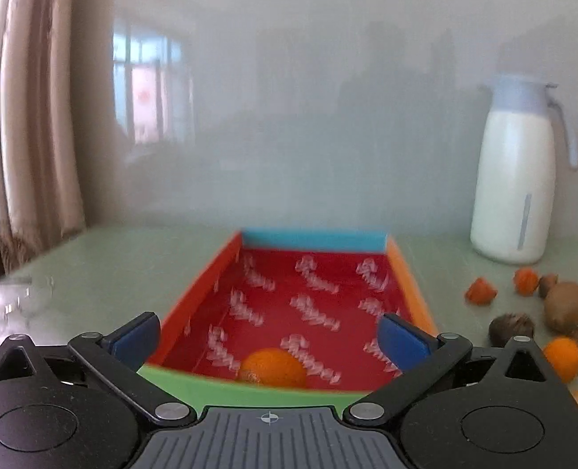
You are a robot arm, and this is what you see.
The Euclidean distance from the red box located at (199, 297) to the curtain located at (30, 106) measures 56.6 cm.
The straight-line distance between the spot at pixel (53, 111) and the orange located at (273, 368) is 61.7 cm.
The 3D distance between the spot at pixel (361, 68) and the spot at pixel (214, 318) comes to 42.2 cm.
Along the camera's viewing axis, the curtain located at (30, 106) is 46.6 cm out.
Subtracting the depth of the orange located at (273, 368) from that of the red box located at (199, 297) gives 6.3 cm.
